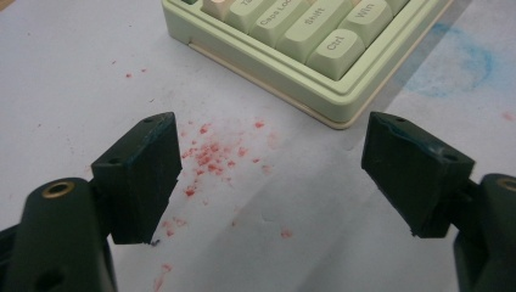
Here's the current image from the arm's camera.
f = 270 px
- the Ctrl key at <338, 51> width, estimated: 0.9 inches
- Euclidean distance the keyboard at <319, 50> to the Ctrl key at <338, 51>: 0.3 inches
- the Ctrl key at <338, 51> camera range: 4.5 inches
